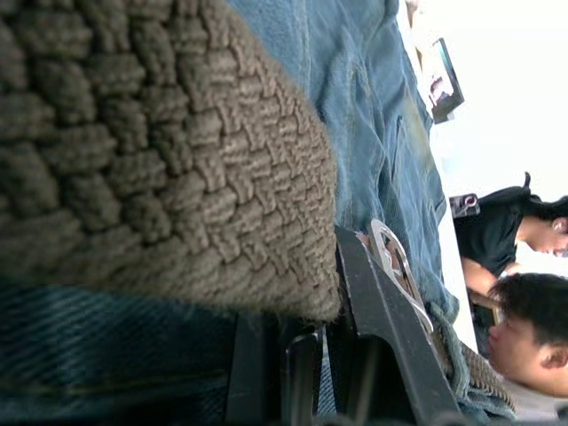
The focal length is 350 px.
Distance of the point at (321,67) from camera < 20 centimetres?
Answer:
Yes
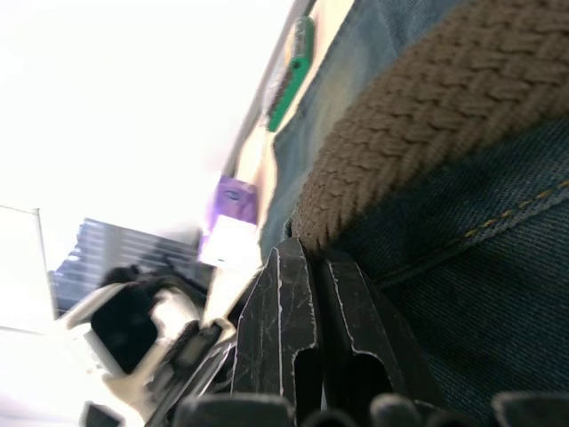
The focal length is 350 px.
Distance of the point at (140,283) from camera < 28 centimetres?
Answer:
Yes
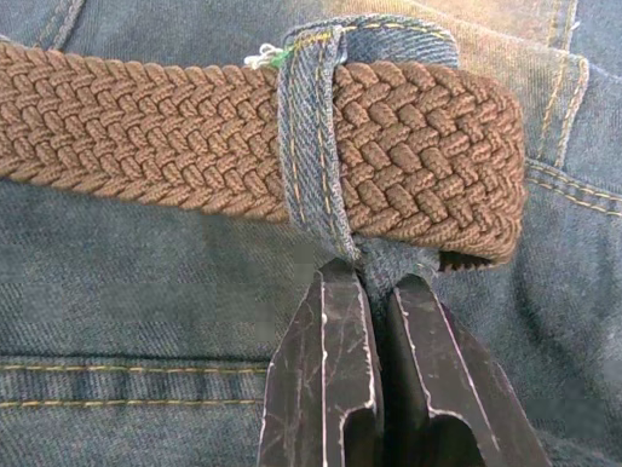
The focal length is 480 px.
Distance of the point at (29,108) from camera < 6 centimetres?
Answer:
No
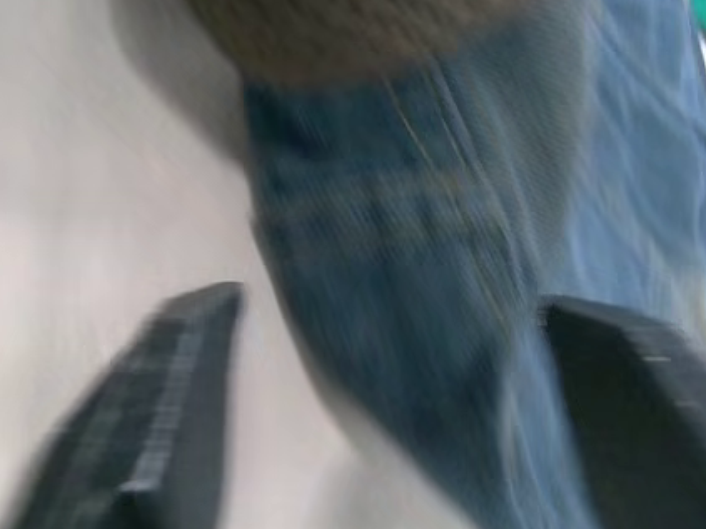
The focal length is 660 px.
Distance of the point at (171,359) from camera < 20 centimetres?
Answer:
Yes
